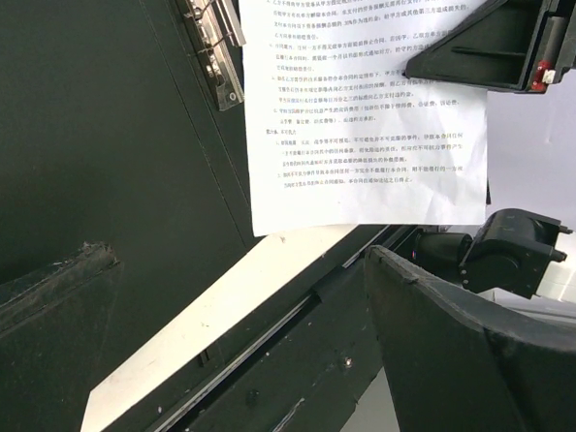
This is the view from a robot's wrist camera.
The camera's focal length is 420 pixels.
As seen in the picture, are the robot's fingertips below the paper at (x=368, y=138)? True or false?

true

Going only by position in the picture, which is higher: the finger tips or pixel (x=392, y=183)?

pixel (x=392, y=183)

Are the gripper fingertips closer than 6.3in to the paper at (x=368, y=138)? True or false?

false

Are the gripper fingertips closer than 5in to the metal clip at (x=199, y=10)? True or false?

false

